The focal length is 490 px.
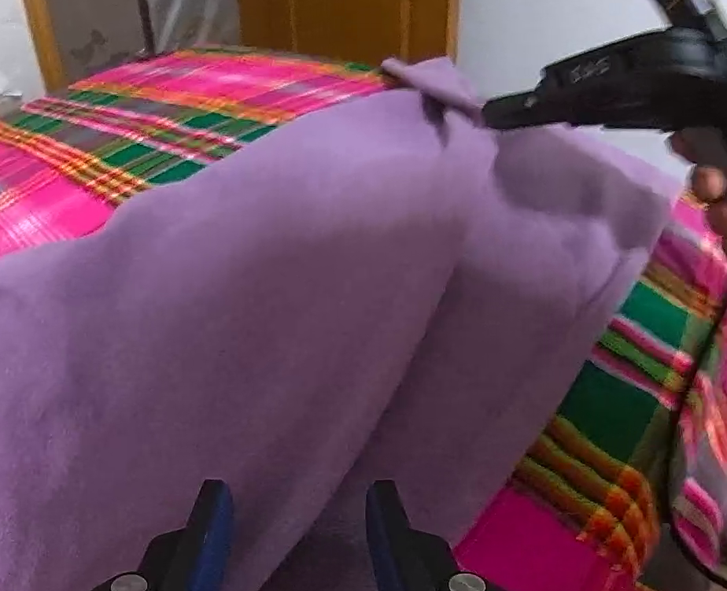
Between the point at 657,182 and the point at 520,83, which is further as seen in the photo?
the point at 520,83

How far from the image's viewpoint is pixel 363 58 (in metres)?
1.33

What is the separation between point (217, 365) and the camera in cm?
15.1

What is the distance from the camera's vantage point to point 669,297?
0.22 meters

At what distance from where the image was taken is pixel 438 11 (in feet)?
3.44

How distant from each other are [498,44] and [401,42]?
295 millimetres

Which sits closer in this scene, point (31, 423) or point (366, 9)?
point (31, 423)

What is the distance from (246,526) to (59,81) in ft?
4.92

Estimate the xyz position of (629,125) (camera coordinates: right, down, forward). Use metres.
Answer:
(0.131, -0.087, 0.203)

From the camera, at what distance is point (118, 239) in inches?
6.95

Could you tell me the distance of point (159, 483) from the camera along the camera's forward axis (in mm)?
123

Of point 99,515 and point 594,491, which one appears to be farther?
point 594,491

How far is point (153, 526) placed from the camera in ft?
0.37

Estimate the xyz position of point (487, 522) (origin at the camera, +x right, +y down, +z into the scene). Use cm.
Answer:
(3.9, 6.6, 13.1)

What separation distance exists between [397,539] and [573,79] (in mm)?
193

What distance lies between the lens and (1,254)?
0.23 metres

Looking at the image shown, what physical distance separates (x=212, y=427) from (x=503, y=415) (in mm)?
95

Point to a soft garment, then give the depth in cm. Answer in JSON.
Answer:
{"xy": [119, 378], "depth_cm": 14.1}
